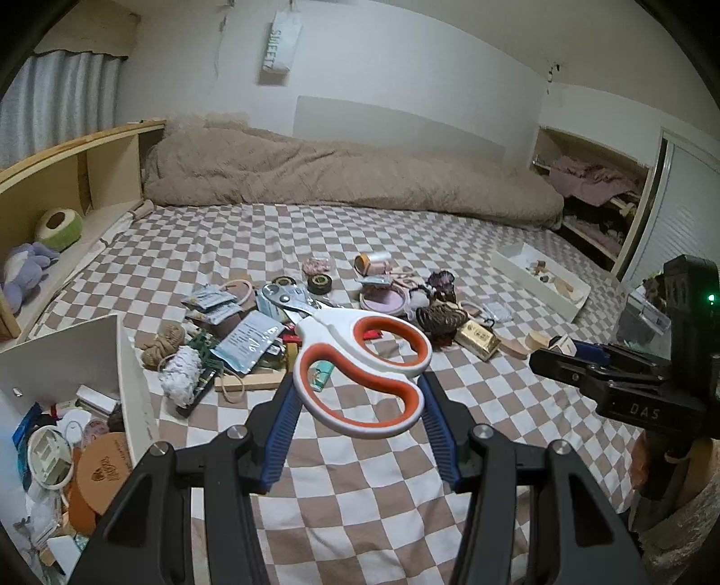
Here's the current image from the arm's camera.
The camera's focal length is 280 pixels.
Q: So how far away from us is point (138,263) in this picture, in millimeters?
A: Looks like 474 millimeters.
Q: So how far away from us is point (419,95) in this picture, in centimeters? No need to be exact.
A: Depth: 100 centimeters.
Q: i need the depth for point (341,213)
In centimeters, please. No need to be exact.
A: It's about 89 centimeters away.
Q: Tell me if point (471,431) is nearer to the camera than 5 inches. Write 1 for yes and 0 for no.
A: 1
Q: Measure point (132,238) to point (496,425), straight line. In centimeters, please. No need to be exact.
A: Just about 90 centimeters.
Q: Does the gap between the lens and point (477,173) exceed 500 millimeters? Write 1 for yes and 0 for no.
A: 1
